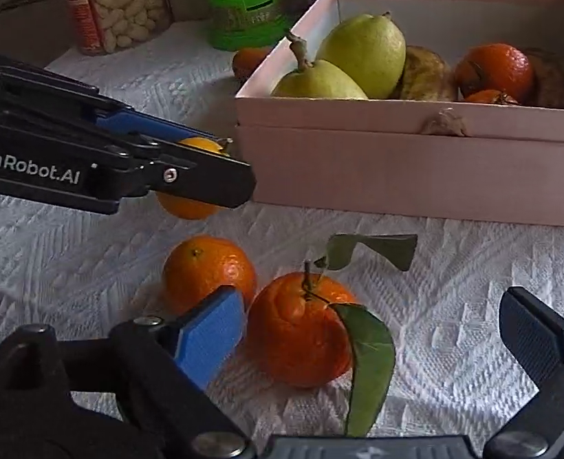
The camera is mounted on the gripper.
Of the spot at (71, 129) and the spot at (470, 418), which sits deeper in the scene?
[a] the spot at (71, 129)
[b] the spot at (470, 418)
b
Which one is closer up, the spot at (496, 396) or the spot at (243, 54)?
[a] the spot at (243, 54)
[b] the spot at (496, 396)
b
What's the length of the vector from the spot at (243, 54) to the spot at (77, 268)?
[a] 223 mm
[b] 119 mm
a
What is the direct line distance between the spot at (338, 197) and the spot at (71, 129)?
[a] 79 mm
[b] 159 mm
b
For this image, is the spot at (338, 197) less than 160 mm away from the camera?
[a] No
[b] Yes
a
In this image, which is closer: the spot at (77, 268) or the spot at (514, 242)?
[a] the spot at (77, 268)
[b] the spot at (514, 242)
b
